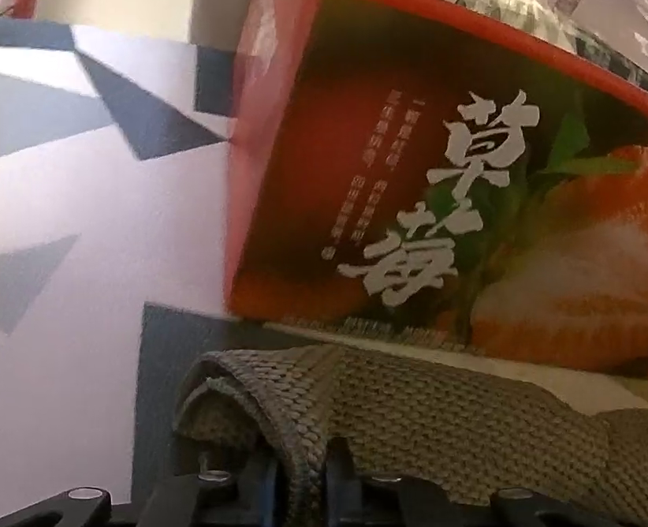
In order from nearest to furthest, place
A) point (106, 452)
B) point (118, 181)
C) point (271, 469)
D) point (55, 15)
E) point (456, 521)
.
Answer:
point (456, 521), point (271, 469), point (106, 452), point (118, 181), point (55, 15)

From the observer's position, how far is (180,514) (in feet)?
0.273

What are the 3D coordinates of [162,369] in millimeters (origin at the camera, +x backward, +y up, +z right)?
(-189, -35, -54)

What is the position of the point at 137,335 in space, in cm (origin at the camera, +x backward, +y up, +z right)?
(-19.6, -2.4, -6.4)

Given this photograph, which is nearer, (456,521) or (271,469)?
(456,521)

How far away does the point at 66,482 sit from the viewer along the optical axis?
14.8 centimetres

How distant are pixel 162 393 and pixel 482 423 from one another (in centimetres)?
10.0

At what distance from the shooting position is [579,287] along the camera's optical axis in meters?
0.217

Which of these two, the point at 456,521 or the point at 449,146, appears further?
the point at 449,146

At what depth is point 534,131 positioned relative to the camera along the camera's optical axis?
0.169m

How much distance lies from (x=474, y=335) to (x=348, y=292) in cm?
6.0

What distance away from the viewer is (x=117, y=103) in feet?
1.004

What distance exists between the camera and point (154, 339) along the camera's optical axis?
19.7cm

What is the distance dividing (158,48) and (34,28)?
0.306 ft

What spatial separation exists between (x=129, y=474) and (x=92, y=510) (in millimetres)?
81

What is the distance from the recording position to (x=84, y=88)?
1.017 feet

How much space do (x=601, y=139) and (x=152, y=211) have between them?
0.591 ft

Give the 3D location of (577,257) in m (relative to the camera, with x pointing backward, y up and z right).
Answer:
(-0.206, 0.003, 0.094)

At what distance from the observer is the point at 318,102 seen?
0.523 ft

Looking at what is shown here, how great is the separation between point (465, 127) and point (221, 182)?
0.471 feet

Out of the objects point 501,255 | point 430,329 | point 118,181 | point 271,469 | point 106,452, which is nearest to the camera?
point 271,469

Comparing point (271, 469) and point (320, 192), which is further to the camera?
point (320, 192)

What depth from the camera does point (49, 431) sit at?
158mm
